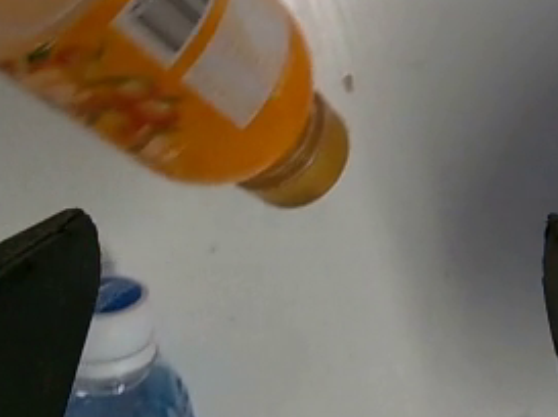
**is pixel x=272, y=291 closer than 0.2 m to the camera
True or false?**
false

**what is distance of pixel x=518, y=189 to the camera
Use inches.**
13.6 in

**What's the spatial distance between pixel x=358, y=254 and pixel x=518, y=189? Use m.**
0.079 m

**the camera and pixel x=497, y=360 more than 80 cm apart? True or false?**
false

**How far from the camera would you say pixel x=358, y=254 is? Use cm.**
33.1 cm

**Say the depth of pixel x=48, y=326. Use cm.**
13.1 cm

